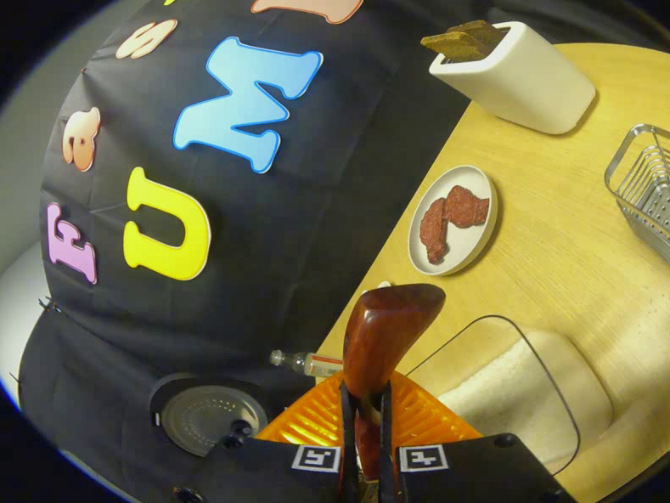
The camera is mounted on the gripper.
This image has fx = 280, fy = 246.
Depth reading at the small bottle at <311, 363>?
Approximately 22.0 inches

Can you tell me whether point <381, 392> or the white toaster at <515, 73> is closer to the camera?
Point <381, 392>

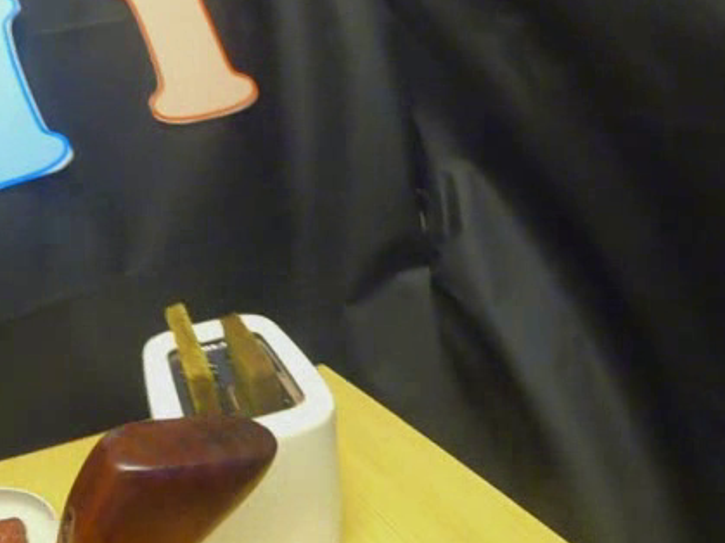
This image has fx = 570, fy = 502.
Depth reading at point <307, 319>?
Approximately 34.4 inches

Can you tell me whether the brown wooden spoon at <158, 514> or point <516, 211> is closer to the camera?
The brown wooden spoon at <158, 514>

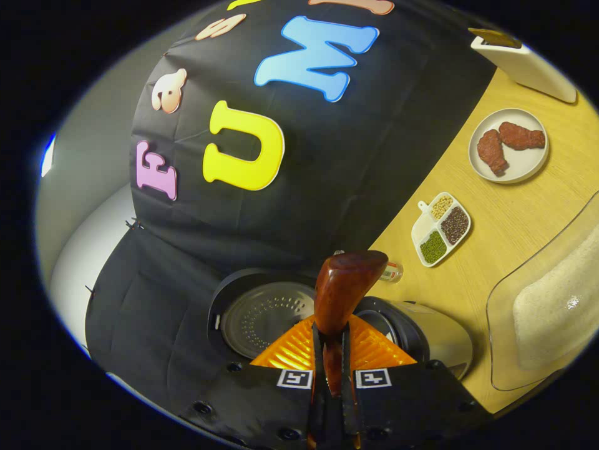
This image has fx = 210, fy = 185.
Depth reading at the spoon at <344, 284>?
Approximately 3.2 inches

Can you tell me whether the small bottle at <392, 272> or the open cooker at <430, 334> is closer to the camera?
The open cooker

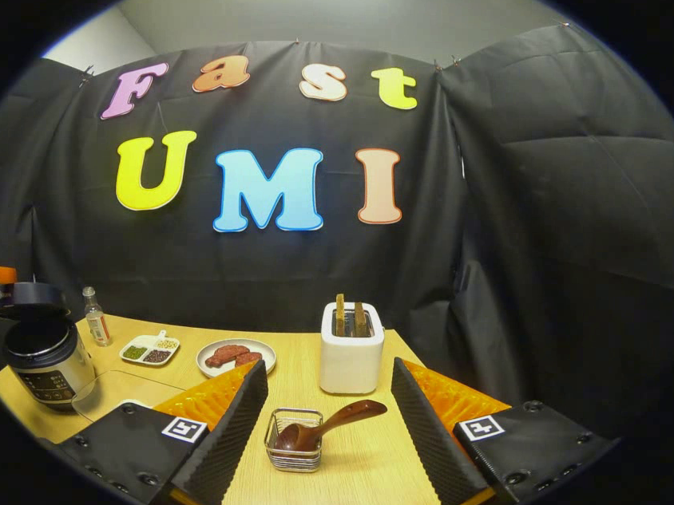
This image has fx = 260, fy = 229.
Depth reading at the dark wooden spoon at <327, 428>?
Approximately 9.0 inches

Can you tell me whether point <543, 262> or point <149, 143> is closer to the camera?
Point <543, 262>

